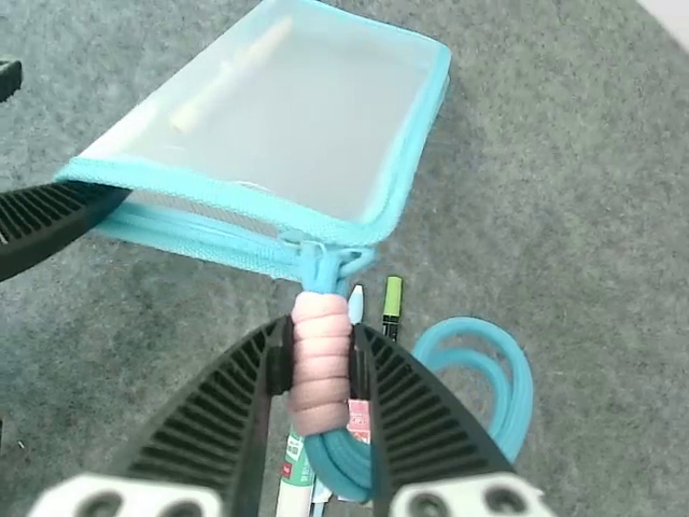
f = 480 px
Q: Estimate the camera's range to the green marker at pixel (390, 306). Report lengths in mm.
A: 315 millimetres
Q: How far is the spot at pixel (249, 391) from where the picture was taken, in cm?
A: 10.4 centimetres
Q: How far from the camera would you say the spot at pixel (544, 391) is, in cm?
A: 32.4 centimetres
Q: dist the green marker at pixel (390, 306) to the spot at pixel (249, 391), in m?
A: 0.216 metres
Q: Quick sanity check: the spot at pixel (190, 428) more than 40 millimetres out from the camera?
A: yes
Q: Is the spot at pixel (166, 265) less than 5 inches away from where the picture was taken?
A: no
